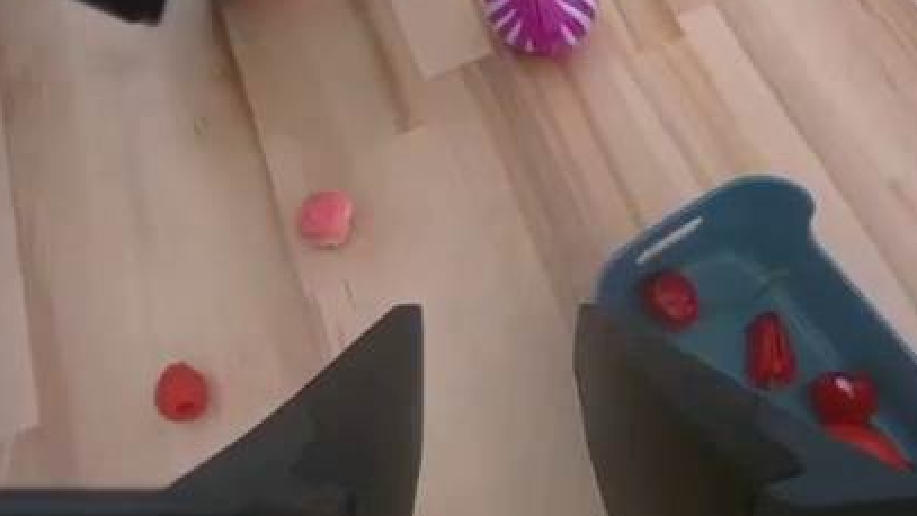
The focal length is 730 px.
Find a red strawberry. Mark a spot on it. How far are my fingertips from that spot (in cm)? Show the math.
Where the fingertips would meet: at (511, 328), depth ≈ 10.9 cm
Red strawberry: at (183, 381), depth ≈ 33.0 cm
Forward = object depth - fingertip depth = 33.0 - 10.9 = 22.1 cm
Right of the fingertips ≈ -12.7 cm
Down from the fingertips ≈ 6.2 cm
Distance = sqrt(forward^2 + right^2 + down^2) = sqrt(22.1^2 + (-12.7)^2 + 6.2^2) = 26.2 cm
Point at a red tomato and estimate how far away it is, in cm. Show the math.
Position in the image: (843, 390)
Edge pixels: (812, 398), (877, 398)
Apparent size = 877 - 812 = 65 px
Real size ≈ 2.5 cm
Distance from the camera = focal length * real size / apparent size = 730 * 2.5 / 65 = 28.1 cm
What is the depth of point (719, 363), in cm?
32.0
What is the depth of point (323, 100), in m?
0.399
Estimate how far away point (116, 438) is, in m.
0.340
